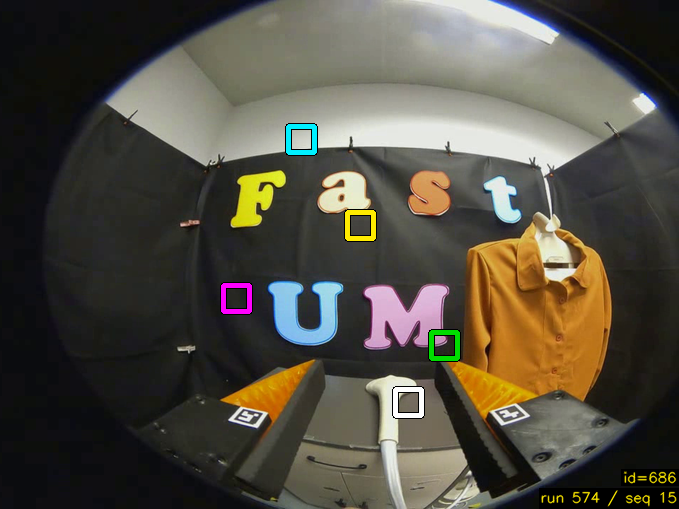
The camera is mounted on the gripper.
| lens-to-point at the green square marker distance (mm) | 858 |
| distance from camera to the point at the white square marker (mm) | 394 |
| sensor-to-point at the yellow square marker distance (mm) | 1016 |
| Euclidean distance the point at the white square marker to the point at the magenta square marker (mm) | 898 |
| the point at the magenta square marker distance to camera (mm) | 1013 |
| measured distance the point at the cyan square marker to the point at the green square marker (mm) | 1414 |
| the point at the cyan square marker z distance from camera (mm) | 1157 |
